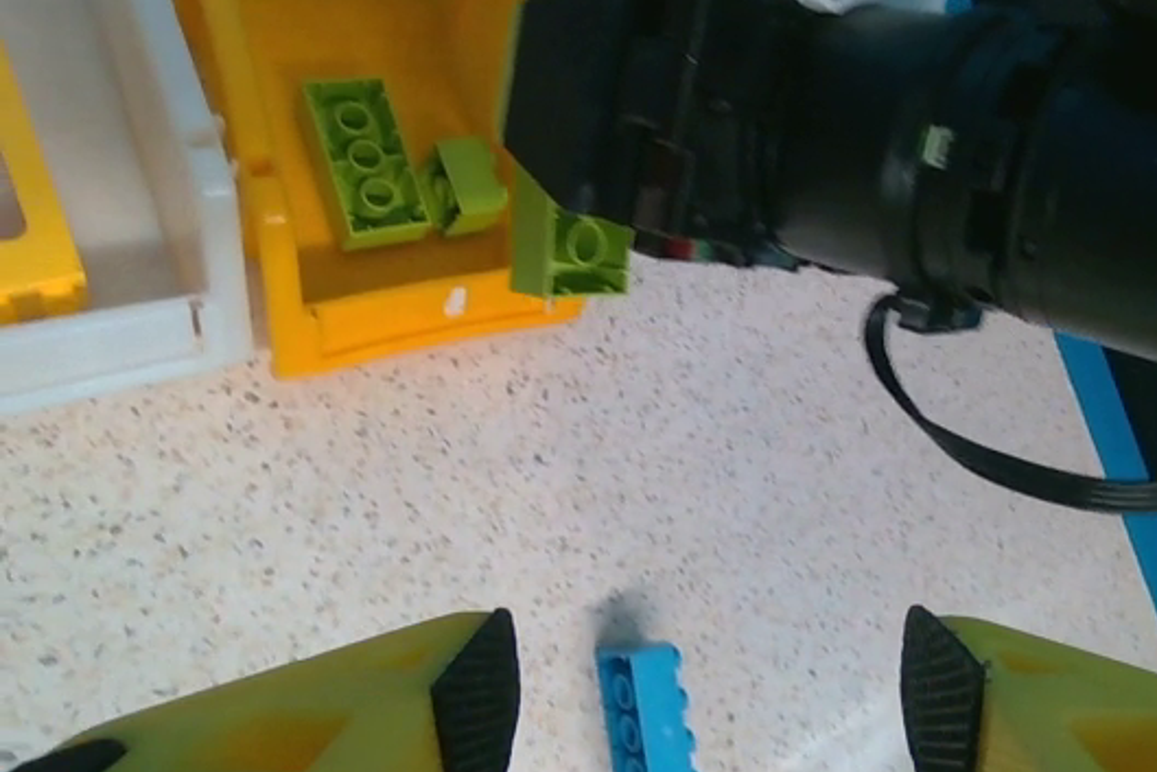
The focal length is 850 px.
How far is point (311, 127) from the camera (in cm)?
32.4
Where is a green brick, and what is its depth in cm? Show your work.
Pixel: (366, 182)
Opposite edges: (333, 82), (387, 244)
Apparent span = √((387 - 333)² + (244 - 82)²) = 171 px
Actual span ≈ 6.8 cm
Distance = focal length · actual span / apparent span = 850 · 6.8 / 171 = 33.8 cm
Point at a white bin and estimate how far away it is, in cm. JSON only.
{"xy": [90, 29], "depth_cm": 30.6}
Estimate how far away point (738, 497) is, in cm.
41.0
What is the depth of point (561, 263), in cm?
24.8
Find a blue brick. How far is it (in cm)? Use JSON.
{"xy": [644, 696], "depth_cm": 32.4}
